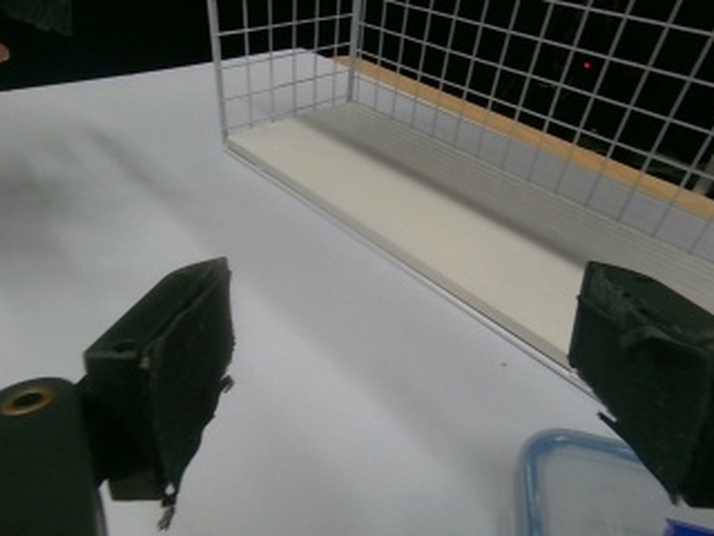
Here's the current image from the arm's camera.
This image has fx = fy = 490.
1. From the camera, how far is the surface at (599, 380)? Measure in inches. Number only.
3.4
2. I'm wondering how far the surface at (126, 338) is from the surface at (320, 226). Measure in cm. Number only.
28.9
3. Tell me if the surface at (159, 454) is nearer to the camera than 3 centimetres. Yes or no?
No.
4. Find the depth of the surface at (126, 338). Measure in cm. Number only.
6.6
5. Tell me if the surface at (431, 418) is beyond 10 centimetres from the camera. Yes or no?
Yes.
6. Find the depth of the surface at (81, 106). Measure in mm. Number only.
482
